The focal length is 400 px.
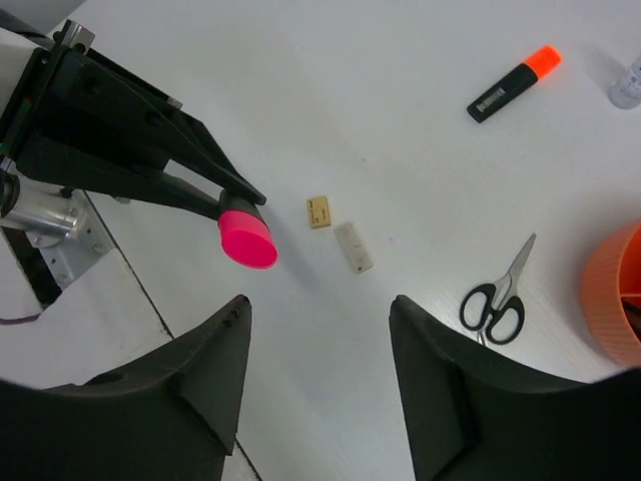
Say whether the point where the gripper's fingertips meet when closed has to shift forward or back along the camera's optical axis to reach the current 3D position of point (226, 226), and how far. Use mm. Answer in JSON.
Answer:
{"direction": "forward", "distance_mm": 26}

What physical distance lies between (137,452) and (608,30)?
55.4 centimetres

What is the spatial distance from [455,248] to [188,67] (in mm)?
415

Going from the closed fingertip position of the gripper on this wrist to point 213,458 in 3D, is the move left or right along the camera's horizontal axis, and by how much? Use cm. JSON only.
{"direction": "left", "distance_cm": 2.6}

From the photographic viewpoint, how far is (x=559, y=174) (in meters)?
0.400

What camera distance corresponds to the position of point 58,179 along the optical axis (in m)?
0.193

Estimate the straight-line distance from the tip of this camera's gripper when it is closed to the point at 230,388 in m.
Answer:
0.047

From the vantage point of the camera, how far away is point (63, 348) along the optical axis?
0.475m

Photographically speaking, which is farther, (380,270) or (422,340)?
(380,270)

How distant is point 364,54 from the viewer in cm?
47.4

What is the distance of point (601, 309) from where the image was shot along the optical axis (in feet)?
1.021

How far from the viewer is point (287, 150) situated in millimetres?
469

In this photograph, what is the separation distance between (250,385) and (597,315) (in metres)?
0.334

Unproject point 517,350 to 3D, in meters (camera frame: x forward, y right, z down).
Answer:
(0.377, 0.185, 0.103)

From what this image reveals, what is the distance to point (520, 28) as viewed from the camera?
0.439 m

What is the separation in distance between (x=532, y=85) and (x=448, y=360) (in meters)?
0.430

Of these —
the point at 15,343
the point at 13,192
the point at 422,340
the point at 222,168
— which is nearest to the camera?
the point at 422,340

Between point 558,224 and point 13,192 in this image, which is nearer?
point 558,224

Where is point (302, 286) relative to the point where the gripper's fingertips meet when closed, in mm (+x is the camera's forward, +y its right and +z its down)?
(284, -23, 24)

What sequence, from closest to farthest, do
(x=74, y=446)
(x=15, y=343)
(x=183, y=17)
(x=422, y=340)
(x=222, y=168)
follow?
(x=74, y=446), (x=422, y=340), (x=222, y=168), (x=15, y=343), (x=183, y=17)

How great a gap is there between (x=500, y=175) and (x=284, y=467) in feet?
1.231

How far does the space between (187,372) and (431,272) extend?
0.356 meters

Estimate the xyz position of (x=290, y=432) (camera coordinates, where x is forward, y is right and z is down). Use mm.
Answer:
(405, -36, 195)

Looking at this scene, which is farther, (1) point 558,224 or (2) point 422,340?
(1) point 558,224

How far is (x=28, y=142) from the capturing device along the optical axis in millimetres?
182

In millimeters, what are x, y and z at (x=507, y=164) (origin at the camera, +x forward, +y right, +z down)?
(413, 192, -83)

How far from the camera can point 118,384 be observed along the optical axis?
6.9cm
